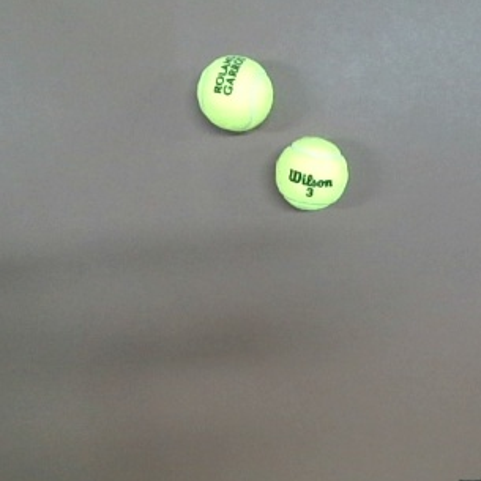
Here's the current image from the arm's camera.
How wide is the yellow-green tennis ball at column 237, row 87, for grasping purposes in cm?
6.5 centimeters
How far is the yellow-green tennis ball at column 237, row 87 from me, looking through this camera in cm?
52.7 centimeters
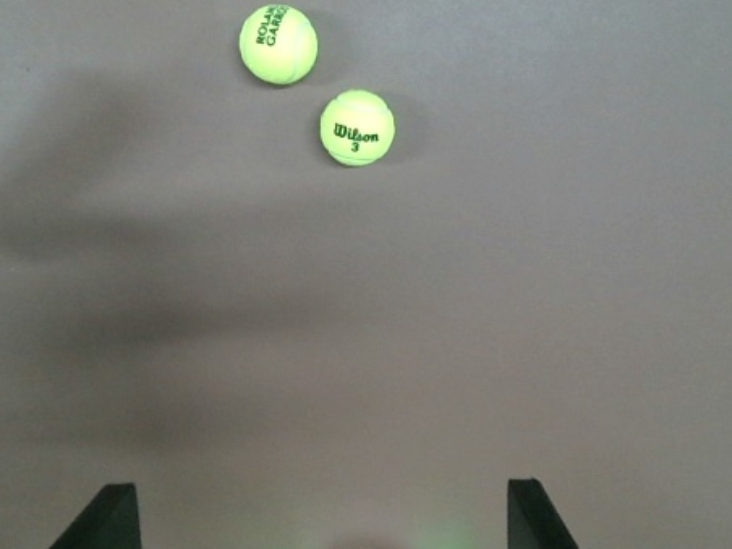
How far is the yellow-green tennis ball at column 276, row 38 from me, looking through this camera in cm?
52.3 centimeters
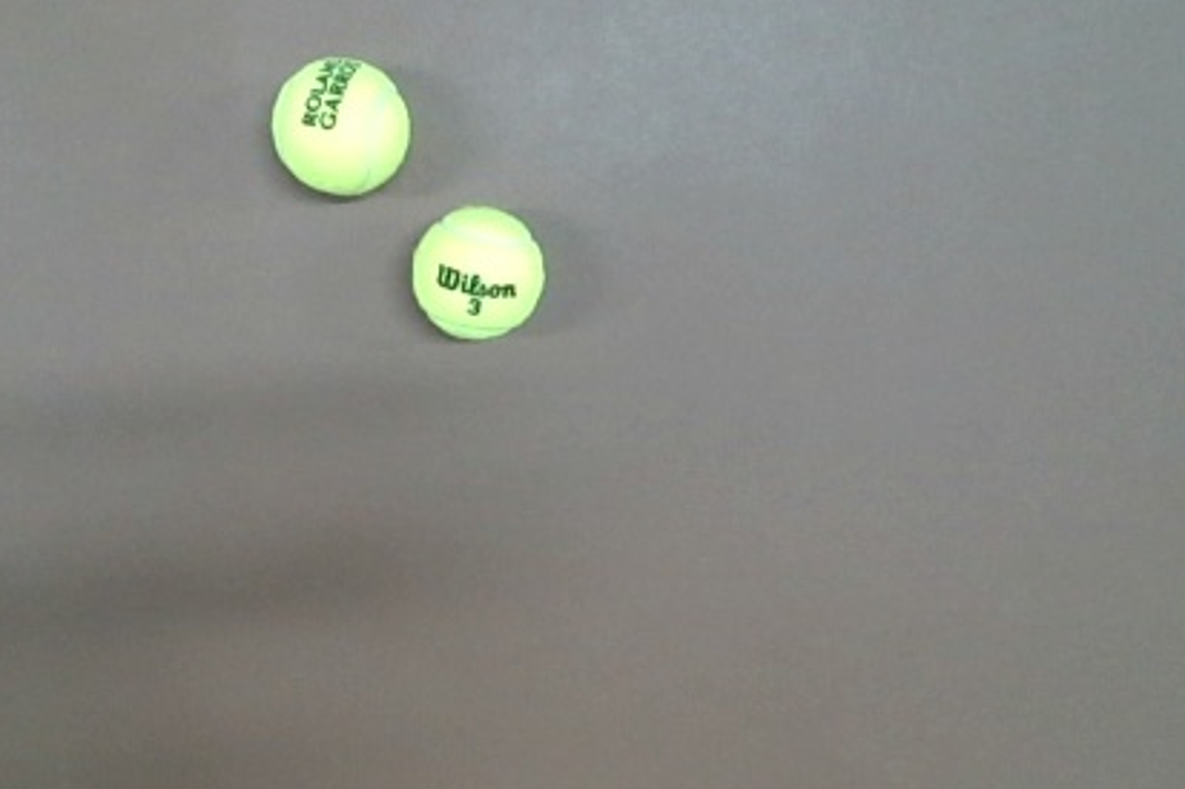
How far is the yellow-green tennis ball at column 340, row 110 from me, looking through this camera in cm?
52.8 centimeters
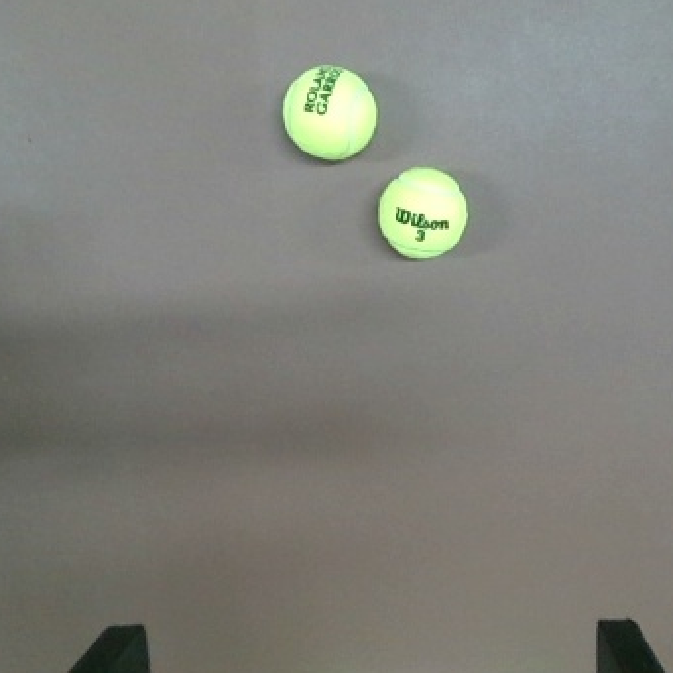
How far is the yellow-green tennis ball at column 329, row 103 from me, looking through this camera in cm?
53.3 centimeters
